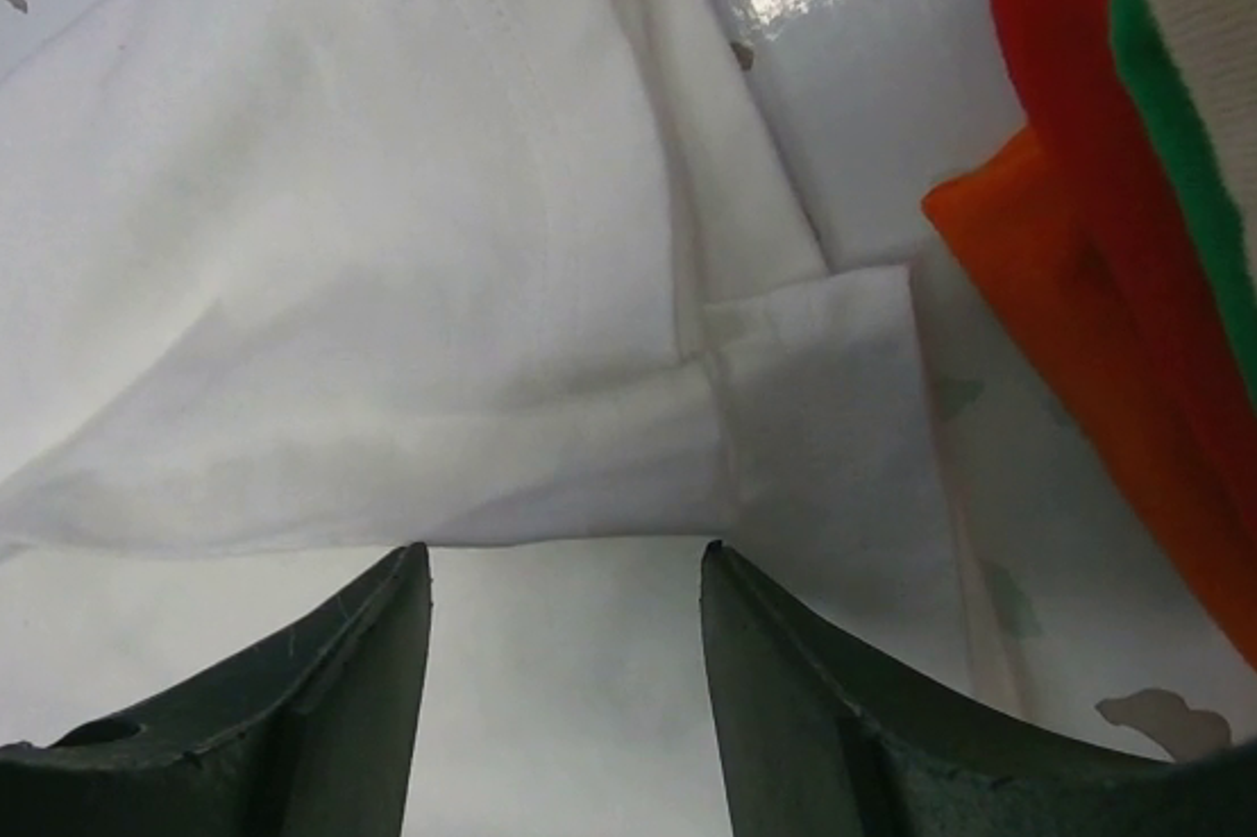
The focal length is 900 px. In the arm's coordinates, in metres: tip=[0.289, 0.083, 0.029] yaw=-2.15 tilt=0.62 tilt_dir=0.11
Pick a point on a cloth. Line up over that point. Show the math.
Cloth: pixel (1146, 69)
Where the gripper would land: (599, 531)
Offset right in the picture ≈ 0.064 m
Offset up in the picture ≈ 0.077 m
Picture right, in the arm's axes = (cos(yaw), sin(yaw)) = (cos(-2.15), sin(-2.15)) = (-0.547, -0.837)
Picture up, in the arm's axes = (-sin(yaw), cos(yaw)) = (0.837, -0.547)
Move = offset right × picture right + offset up × picture up = 0.064 × (-0.547, -0.837) + 0.077 × (0.837, -0.547) = (0.029, -0.096) m
Goal = tip + move = (0.289, 0.083) + (0.029, -0.096) = (0.318, -0.013) m
Distance to move = √(0.029² + (-0.096)²) = 0.100 m
Lined up already (within 0.02 m)? 0.100 ≥ 0.02, so no
